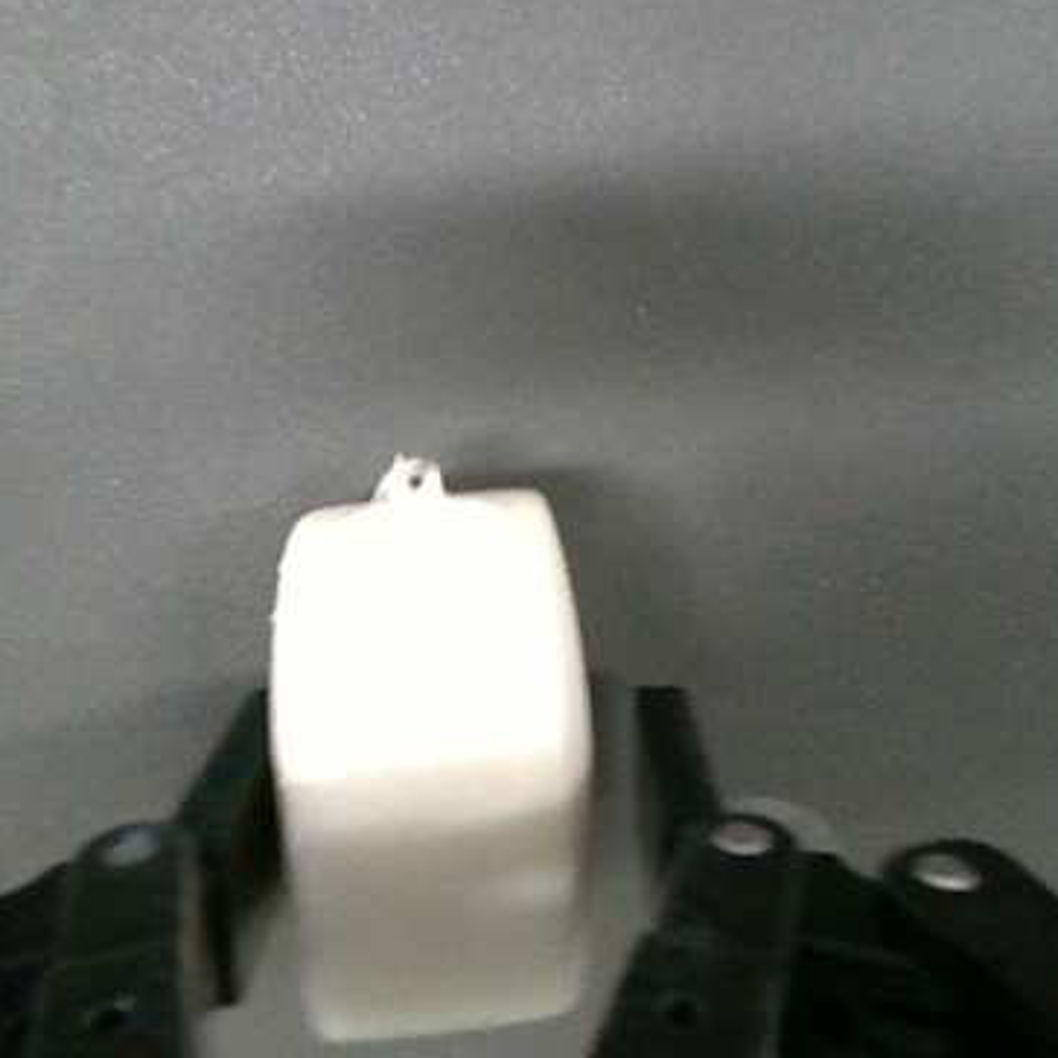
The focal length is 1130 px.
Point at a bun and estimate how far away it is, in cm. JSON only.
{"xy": [432, 779], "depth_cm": 11.9}
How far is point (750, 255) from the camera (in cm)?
15.7
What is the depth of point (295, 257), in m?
0.156
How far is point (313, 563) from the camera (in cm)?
13.0
